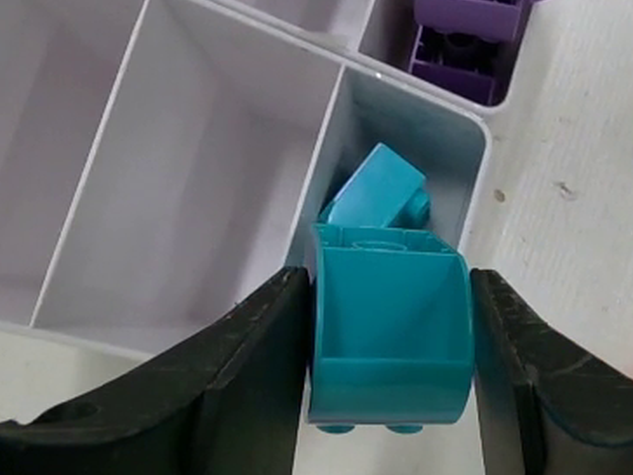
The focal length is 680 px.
Does the camera see the point at x=505, y=446 from a shorter distance than the point at x=251, y=199? -> Yes.
What depth would a depth sensor at the camera report for the point at x=59, y=291, in millimeters? -> 182 millimeters.
Give me the range from the camera to the point at x=259, y=374. Report lengths in millimeters. -> 102 millimeters.
Is the point at x=133, y=435 nearer the camera than the point at x=440, y=247, or is it the reverse? -> The point at x=133, y=435.
What's the depth to the point at x=240, y=454, in millimeters? -> 93 millimeters.
How much distance lies between the point at x=251, y=199 and the point at x=440, y=247, point to point, in millimeters? -> 140 millimeters.
